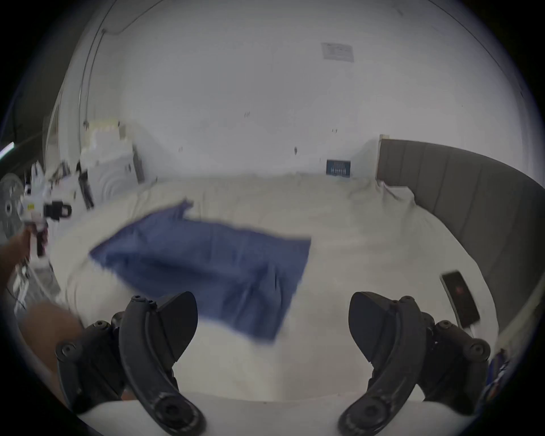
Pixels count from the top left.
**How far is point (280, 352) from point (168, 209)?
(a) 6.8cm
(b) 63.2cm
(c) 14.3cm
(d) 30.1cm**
(b)

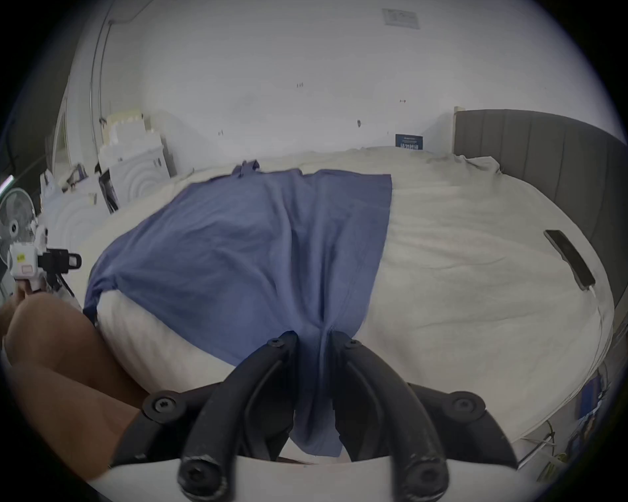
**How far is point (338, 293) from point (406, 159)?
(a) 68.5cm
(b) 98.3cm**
(a)

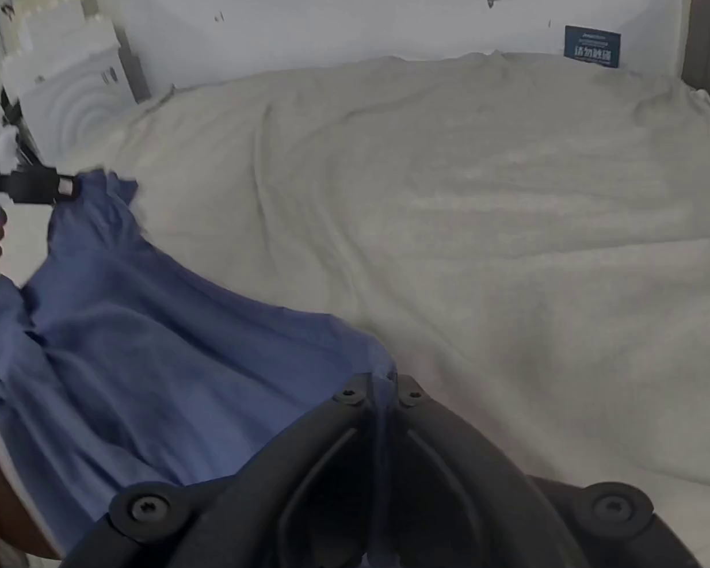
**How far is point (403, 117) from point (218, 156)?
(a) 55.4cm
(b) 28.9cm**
(b)

